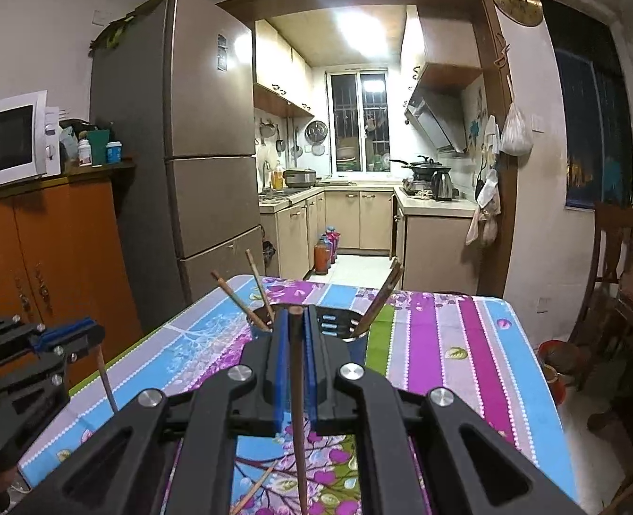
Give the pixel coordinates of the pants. I don't see any pants in this image.
Where in the image do you see the holder, and how far from the camera (in millimeters)? (333, 321), 388 mm
Locate a fridge with one point. (196, 161)
